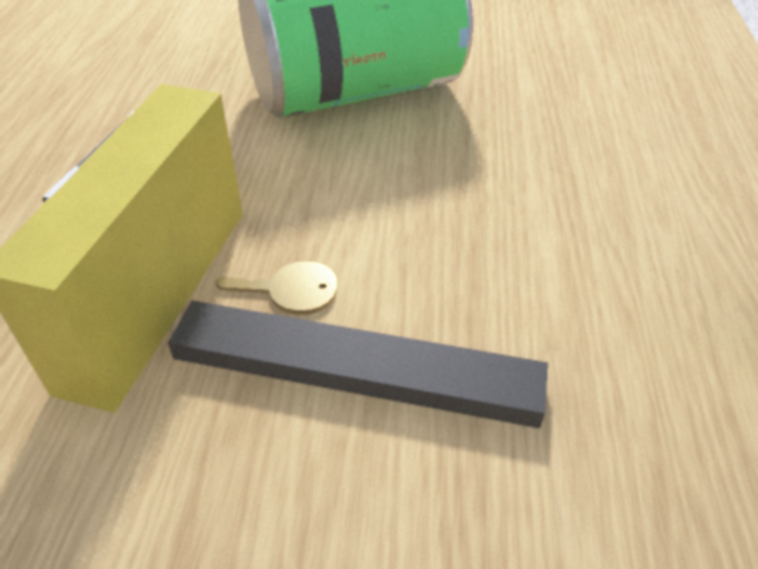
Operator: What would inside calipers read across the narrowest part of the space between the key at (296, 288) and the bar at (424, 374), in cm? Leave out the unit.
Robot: 1.0
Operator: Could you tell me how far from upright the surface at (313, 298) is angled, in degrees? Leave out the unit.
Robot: 89
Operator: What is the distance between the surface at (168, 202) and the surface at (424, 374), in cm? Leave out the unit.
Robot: 11.2
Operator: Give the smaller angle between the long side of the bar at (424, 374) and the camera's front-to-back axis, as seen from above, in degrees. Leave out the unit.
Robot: 78
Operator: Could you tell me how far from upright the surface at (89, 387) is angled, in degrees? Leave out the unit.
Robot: 0
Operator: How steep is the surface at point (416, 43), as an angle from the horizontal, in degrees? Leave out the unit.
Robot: 82
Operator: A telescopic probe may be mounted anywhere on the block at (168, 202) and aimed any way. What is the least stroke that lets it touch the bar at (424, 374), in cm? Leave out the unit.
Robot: 0.7
